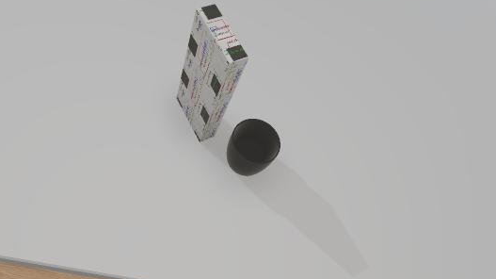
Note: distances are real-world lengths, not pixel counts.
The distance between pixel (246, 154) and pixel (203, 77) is 12.2cm.
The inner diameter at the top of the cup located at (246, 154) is 5.1cm.
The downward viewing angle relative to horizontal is 60 degrees.
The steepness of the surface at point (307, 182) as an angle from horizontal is 0 degrees.
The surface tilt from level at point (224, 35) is 0 degrees.
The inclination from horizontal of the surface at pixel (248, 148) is 0 degrees.
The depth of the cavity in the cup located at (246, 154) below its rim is 4.2cm.
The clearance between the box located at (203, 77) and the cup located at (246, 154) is 1.7cm.
